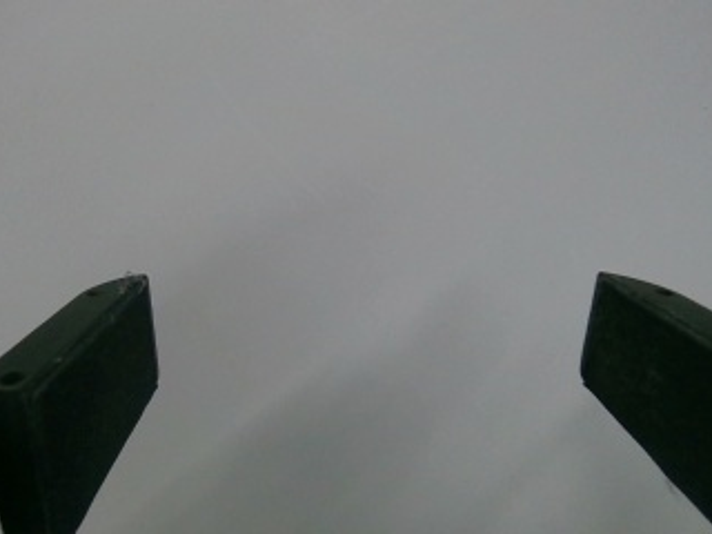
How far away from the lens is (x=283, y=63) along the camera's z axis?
232 millimetres

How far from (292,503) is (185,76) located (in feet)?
0.654

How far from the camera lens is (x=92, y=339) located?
6.8 cm

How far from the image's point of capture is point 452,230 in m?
0.171

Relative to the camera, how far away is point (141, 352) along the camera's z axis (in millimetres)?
83

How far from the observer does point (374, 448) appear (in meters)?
0.130

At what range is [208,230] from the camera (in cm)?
17.4

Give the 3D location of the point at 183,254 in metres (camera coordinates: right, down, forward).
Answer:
(-0.062, -0.004, 0.168)

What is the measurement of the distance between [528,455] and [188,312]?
0.108m

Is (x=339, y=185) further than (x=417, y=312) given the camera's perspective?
Yes

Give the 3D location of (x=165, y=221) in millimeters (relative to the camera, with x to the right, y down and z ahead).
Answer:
(-72, -17, 177)

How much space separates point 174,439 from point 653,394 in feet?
0.374

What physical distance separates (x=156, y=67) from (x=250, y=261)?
0.449 ft

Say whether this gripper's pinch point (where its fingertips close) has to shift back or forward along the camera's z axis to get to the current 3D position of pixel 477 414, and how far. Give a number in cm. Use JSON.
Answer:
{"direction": "forward", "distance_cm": 2.2}

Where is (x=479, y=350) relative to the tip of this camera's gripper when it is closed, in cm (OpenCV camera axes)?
(3.5, 1.8, 3.3)

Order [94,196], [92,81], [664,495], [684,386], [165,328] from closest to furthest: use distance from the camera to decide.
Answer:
1. [684,386]
2. [664,495]
3. [165,328]
4. [94,196]
5. [92,81]

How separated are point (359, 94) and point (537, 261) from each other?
0.109 meters

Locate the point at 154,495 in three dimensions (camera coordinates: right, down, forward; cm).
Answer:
(-5.3, 6.1, 12.3)

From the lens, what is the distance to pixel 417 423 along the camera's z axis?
134mm

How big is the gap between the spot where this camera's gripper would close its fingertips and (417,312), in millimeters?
45

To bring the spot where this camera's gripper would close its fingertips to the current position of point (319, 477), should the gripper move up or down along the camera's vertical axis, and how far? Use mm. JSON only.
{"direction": "down", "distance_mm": 49}

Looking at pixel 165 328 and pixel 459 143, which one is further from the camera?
pixel 459 143

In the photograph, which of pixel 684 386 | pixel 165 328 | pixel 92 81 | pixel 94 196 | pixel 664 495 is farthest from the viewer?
pixel 92 81

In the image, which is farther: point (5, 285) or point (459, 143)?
point (459, 143)

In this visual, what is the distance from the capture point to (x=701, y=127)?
19.7 cm

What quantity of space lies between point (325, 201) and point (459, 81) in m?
0.091

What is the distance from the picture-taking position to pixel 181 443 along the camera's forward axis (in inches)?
5.14
